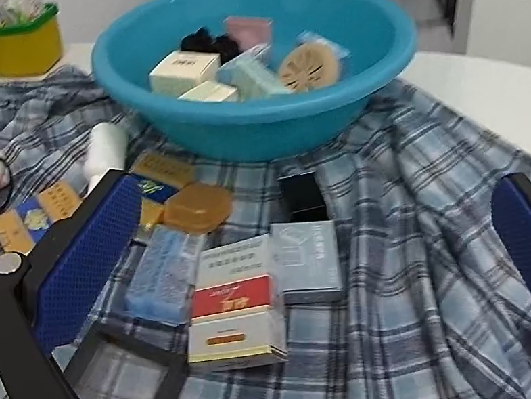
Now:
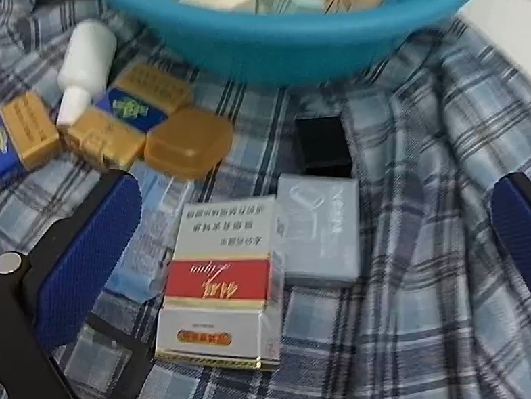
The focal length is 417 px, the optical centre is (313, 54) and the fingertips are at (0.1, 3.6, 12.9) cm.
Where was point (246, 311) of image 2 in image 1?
[255, 314]
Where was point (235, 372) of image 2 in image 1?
[254, 372]
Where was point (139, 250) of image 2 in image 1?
[169, 286]
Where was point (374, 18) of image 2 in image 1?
[331, 92]
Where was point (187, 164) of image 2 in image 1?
[198, 222]
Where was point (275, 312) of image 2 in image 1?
[278, 315]
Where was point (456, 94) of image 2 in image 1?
[406, 144]
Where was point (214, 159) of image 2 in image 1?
[219, 218]
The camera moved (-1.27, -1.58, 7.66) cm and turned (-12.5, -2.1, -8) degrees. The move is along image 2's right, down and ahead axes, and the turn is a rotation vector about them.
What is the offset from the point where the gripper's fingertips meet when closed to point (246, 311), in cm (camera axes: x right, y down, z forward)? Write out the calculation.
In image 1: (255, 314)
Lens distortion: large, but it has little effect on this depth
With the camera's turn undone = (255, 314) rotated by (12.5, 2.1, 8) degrees = (249, 192)
Shift in y = 192 - 311 = -119 px
Pixels from centre = 192 - 54 = 138 px
Depth = (focal length * move down - pixels from centre * move ahead) / shift = (417 * (-1.58) - 138 * 7.66) / (-119) = (-658.86 - 1057.08) / (-119) = -1715.94 / (-119) = 14.4 cm
Right of the camera: about -2.7 cm
Down from the camera: about 10.3 cm
From the fingertips = (right, down, depth) - fingertips = (-2.7, 10.3, 14.4) - (0.1, 3.6, 12.9) = (-2.8, 6.7, 1.5) cm
Would closing now pinch that exact spot? no
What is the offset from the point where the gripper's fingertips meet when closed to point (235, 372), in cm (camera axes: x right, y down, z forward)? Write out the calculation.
In image 1: (254, 372)
Lens distortion: large, but it has little effect on this depth
With the camera's turn undone = (254, 372) rotated by (12.5, 2.1, 8) degrees = (243, 238)
Shift in y = 238 - 372 = -134 px
Pixels from centre = 238 - 54 = 184 px
Depth = (focal length * move down - pixels from centre * move ahead) / shift = (417 * (-1.58) - 184 * 7.66) / (-134) = (-658.86 - 1409.44) / (-134) = -2068.3 / (-134) = 15.4 cm
Right of the camera: about -3.7 cm
Down from the camera: about 15.2 cm
From the fingertips = (right, down, depth) - fingertips = (-3.7, 15.2, 15.4) - (0.1, 3.6, 12.9) = (-3.8, 11.6, 2.5) cm
Would closing now pinch that exact spot? no
